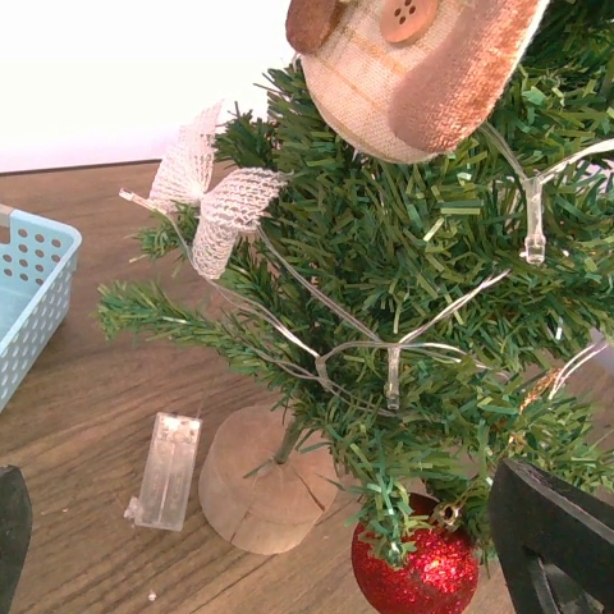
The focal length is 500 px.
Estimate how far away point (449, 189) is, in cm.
15.1
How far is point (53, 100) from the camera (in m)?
0.610
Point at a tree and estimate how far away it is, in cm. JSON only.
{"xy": [395, 239], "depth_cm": 17.3}
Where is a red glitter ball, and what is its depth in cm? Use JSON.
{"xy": [438, 578], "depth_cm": 17.8}
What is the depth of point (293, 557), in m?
0.359
